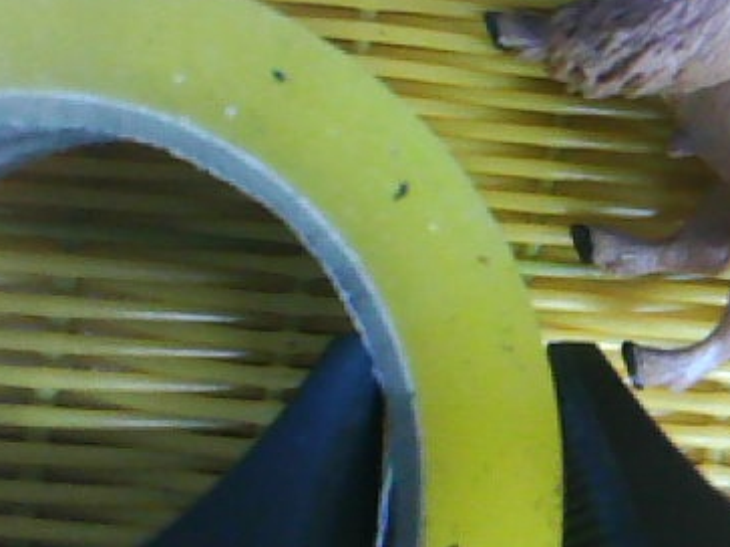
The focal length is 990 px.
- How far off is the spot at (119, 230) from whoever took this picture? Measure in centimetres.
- roughly 15.4 cm
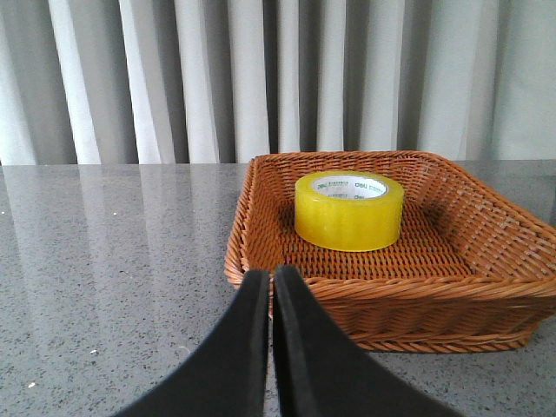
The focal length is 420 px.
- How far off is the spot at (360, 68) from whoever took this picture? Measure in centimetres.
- roughly 74.7 cm
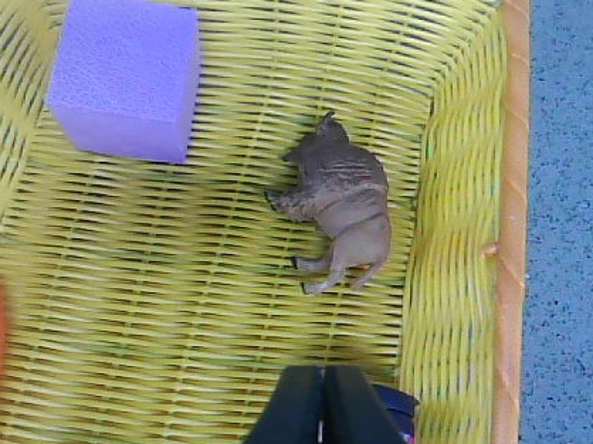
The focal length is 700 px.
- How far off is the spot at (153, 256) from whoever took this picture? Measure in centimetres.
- roughly 36.3 cm
